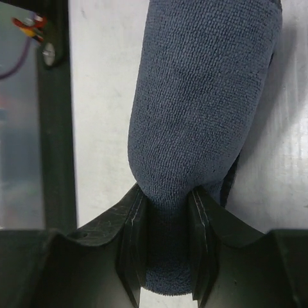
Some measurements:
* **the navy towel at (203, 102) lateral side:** right
